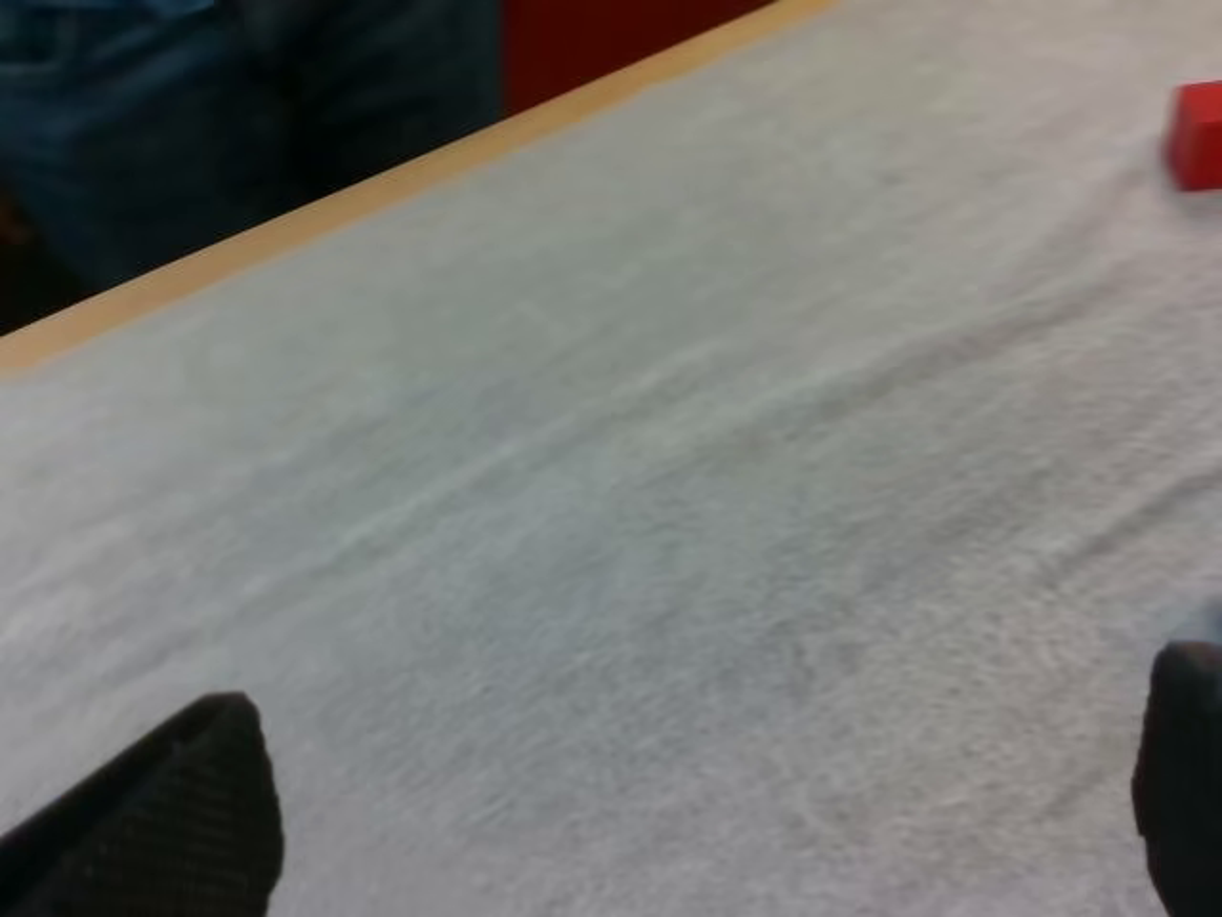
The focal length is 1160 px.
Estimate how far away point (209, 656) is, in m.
0.478
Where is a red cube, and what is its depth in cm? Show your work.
Pixel: (1194, 144)
Edges: (1194, 85), (1194, 190)
Size in pixels = 190 - 85 = 105 px
True size: about 5.2 cm
Distance = focal length * true size / size in pixels = 1160 * 5.2 / 105 = 57.4 cm
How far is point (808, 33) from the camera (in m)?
0.771
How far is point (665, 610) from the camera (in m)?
0.457
